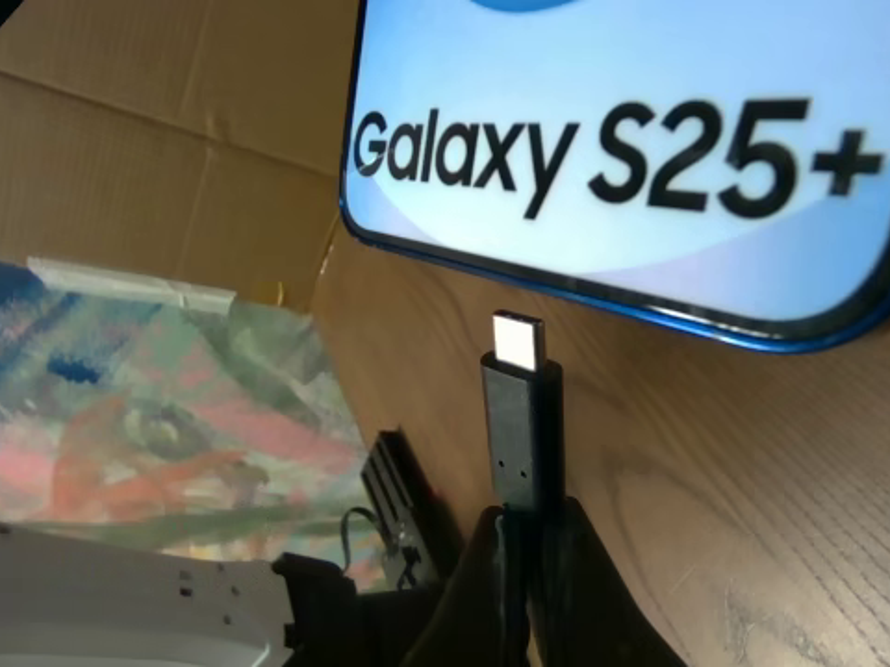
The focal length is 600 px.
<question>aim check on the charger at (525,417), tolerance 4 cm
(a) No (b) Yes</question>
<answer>(b)</answer>
